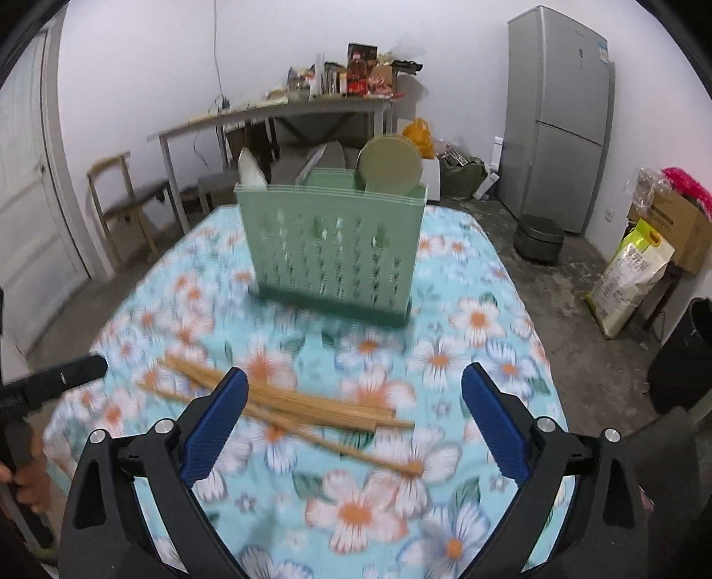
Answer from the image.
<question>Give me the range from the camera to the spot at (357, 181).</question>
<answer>about 24 cm</answer>
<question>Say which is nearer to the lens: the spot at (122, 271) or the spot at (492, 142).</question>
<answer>the spot at (122, 271)</answer>
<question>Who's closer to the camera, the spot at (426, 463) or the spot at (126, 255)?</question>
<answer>the spot at (426, 463)</answer>
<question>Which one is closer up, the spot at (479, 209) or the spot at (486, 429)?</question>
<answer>the spot at (486, 429)</answer>
